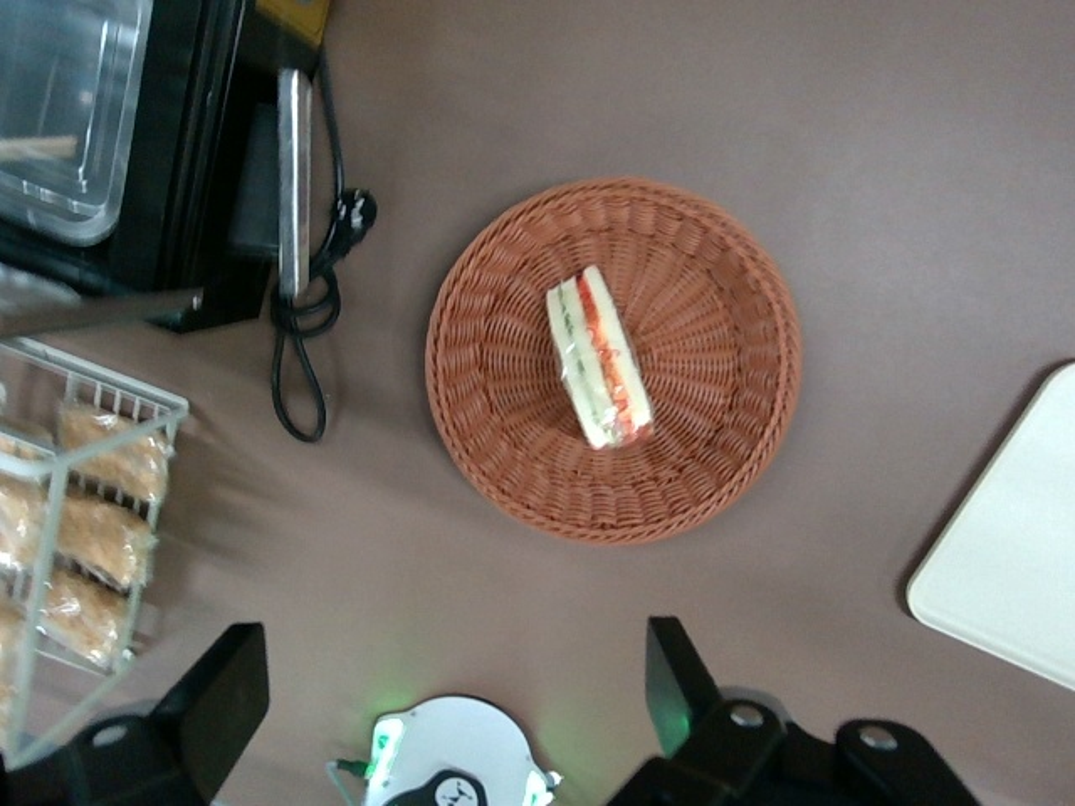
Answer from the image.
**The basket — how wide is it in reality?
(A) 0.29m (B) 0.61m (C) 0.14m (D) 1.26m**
(A)

